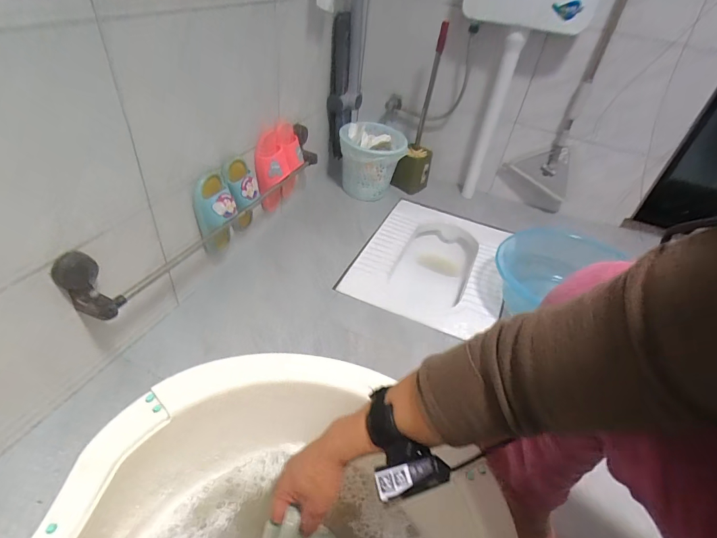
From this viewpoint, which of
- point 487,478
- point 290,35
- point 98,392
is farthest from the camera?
point 290,35

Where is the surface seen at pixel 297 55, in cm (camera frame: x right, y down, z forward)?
(-16.6, -57.7, 105.4)

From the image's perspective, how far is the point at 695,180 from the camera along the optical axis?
1.397 metres

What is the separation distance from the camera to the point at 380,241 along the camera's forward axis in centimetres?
123.9

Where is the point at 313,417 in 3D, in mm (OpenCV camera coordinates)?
(-71, 233, 603)

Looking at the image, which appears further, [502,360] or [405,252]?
[405,252]

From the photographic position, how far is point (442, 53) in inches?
46.76

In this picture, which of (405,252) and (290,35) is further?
(405,252)

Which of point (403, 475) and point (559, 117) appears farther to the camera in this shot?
point (559, 117)

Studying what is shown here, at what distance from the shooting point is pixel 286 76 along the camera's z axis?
42.34 inches

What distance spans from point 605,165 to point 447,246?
0.553 metres

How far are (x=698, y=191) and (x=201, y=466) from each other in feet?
5.927

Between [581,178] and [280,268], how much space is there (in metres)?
1.024

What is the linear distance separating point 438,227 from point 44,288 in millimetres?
1110

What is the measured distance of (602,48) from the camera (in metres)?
1.171

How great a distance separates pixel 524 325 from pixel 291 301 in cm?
74.6

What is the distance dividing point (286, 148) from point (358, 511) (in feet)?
2.974

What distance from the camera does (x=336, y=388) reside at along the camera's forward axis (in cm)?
56.9

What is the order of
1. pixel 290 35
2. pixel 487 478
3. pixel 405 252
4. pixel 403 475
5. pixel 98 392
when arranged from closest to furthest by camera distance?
pixel 403 475 < pixel 487 478 < pixel 98 392 < pixel 290 35 < pixel 405 252

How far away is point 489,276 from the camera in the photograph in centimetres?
117.1

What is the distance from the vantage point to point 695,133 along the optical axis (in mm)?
1286

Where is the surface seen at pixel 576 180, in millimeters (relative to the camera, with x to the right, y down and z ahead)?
(725, -296, 1288)

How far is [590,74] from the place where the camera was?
1.216 m
